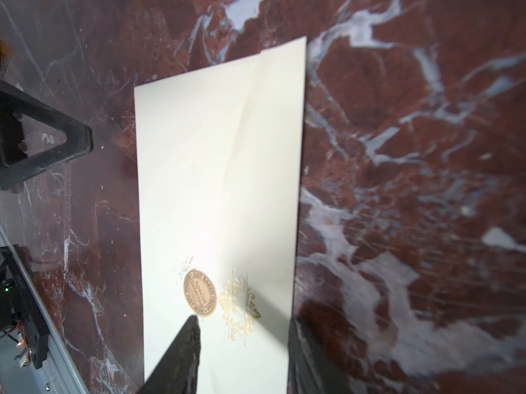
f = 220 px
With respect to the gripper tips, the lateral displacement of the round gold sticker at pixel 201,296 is 2.5 centimetres to the left.
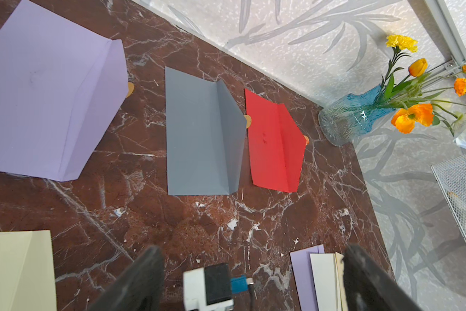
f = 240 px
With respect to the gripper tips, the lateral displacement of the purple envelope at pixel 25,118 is 25.8 centimetres to the left.
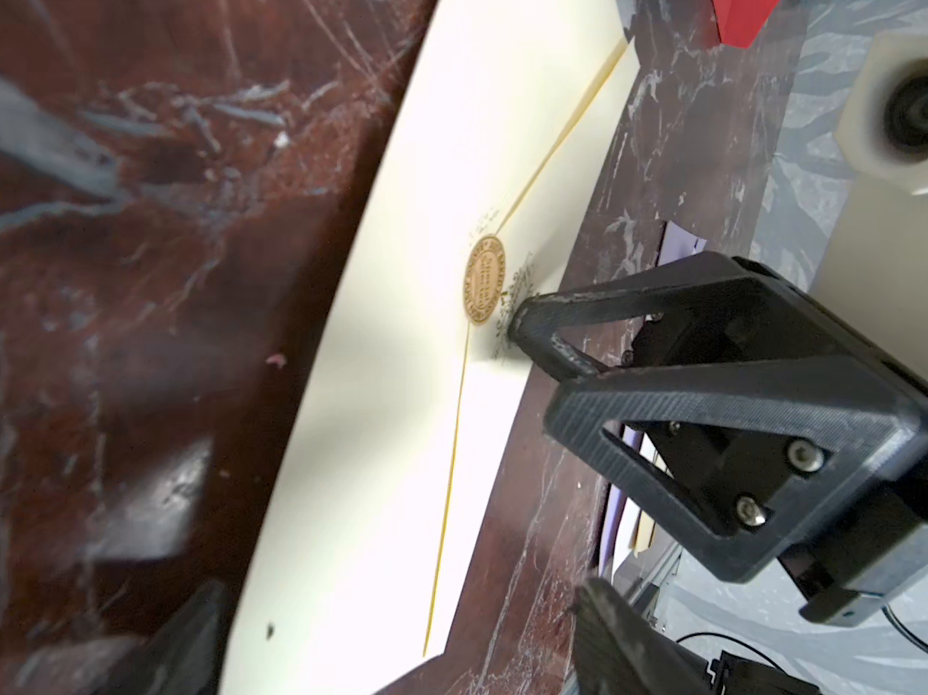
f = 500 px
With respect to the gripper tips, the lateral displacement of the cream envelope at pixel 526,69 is 3.5 centimetres to the right.
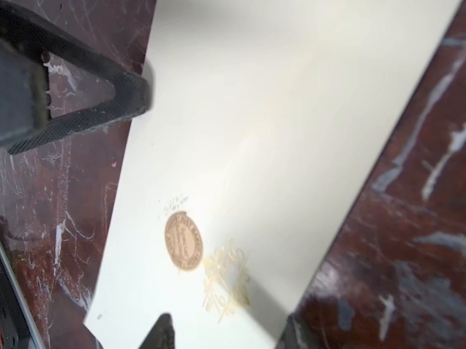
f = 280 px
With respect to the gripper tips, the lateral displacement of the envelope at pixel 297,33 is 2.1 centimetres to the right.
